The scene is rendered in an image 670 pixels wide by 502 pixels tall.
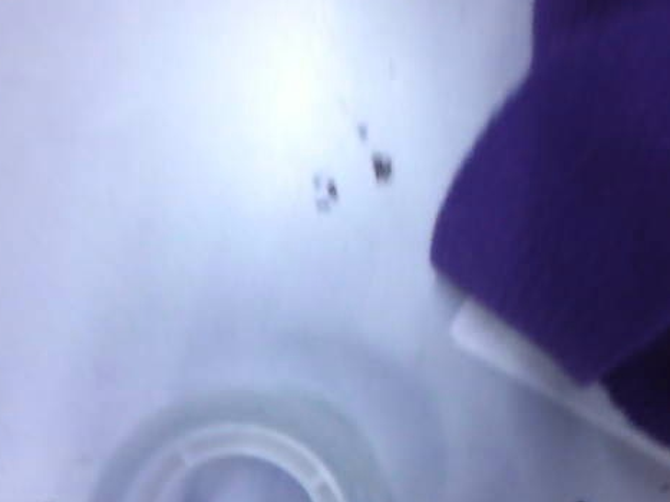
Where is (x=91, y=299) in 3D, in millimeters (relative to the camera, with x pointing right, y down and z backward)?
(-45, 9, -124)

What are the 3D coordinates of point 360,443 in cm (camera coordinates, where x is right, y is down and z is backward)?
(0.5, 3.4, -11.6)

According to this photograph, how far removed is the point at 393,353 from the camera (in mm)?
117

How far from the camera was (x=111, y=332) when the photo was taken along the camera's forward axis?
0.123m

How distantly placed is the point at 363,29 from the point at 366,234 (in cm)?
3.9

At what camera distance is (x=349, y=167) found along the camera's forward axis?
0.122 metres

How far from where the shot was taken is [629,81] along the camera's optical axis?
66 mm

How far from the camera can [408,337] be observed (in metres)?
0.117

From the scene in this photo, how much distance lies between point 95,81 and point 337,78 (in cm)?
4.6

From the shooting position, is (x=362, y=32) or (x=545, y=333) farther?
(x=362, y=32)

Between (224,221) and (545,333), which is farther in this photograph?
(224,221)

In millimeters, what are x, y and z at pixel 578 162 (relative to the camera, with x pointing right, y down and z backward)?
(27, -10, -72)

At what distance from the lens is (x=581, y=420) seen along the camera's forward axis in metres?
0.112

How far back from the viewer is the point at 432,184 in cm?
12.0

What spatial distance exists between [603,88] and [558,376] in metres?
0.061

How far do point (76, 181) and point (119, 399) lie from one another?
4.1 cm

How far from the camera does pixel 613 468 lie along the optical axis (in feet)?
0.364

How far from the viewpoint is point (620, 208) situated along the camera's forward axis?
69 millimetres

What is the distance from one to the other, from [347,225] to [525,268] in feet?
0.150

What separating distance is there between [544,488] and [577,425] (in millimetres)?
12
